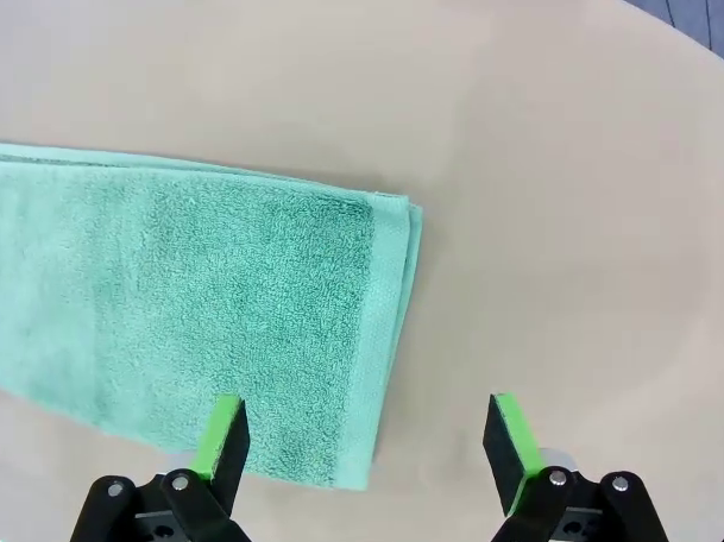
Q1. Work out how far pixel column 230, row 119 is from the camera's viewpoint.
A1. 0.207 metres

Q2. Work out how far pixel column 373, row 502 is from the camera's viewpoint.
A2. 0.252 metres

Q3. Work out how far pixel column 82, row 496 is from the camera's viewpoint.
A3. 0.268 metres

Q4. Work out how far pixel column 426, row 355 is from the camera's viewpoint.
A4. 0.229 metres

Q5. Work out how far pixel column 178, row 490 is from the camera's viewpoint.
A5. 0.084 metres

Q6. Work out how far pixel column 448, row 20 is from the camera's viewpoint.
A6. 0.194 metres

